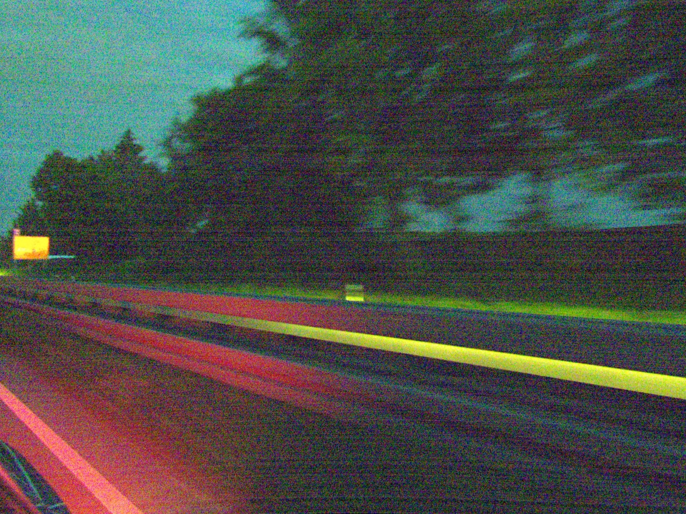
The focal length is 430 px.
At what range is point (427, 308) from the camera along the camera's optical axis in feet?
56.8

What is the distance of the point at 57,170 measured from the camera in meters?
47.2

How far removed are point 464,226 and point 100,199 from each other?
4260 centimetres

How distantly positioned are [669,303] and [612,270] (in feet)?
7.98

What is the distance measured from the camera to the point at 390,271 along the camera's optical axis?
20050 millimetres

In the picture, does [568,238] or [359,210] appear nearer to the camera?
[568,238]

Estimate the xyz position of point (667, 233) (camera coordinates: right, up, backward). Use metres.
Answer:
(12.28, 0.87, -15.68)

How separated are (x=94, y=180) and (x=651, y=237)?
168 ft

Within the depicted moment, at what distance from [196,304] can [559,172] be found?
1626 cm

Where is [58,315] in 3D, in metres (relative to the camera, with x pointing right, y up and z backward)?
(-4.53, -0.91, -7.05)

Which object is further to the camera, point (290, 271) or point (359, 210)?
point (290, 271)

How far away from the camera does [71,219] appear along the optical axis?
152ft

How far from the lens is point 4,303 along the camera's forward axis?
406 inches

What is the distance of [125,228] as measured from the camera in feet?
169

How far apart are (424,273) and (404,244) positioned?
1.63 metres

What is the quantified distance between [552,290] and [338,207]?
11795 mm

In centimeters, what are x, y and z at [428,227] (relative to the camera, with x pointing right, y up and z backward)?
(423, 140, -2097)

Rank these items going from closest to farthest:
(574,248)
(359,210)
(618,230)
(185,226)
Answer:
(574,248) → (618,230) → (359,210) → (185,226)

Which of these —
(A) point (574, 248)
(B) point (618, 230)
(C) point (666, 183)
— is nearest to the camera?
(C) point (666, 183)

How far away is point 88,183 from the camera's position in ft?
157

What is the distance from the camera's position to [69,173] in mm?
49519

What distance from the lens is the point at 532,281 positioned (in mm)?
15956

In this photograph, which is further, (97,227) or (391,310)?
(97,227)
